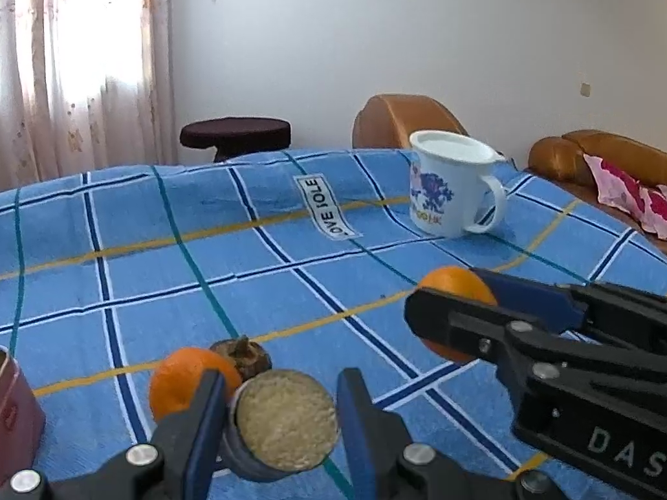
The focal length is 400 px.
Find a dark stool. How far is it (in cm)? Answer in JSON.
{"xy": [236, 136], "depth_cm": 192.3}
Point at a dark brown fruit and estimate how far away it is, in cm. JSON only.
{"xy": [244, 352], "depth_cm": 20.9}
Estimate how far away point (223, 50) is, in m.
2.172
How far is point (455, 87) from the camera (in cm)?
212.7
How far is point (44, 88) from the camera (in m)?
1.170
